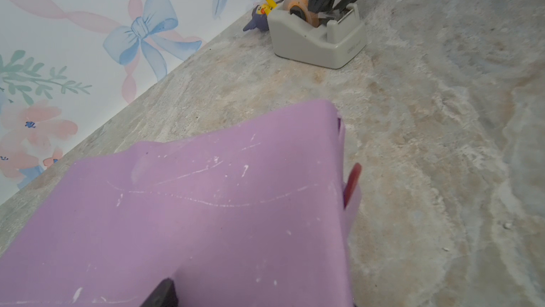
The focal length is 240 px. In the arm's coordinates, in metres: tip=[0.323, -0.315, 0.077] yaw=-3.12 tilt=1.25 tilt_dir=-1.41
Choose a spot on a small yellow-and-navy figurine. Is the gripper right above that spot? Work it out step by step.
Small yellow-and-navy figurine: at (260, 15)
Where the gripper would land: (249, 293)
Offset right in the picture ≈ 0.007 m
Offset up in the picture ≈ 0.383 m
Picture right, in the arm's axes = (cos(yaw), sin(yaw)) = (cos(-3.12), sin(-3.12)) = (-1.000, -0.022)
Picture up, in the arm's axes = (-sin(yaw), cos(yaw)) = (0.022, -1.000)
Move = offset right × picture right + offset up × picture up = 0.007 × (-1.000, -0.022) + 0.383 × (0.022, -1.000) = (0.001, -0.383) m
Goal = tip + move = (0.323, -0.315) + (0.001, -0.383) = (0.324, -0.698) m
Length of the move = √(0.001² + (-0.383)²) = 0.383 m
Lined up (within 0.02 m)? 0.383 ≥ 0.02, so no
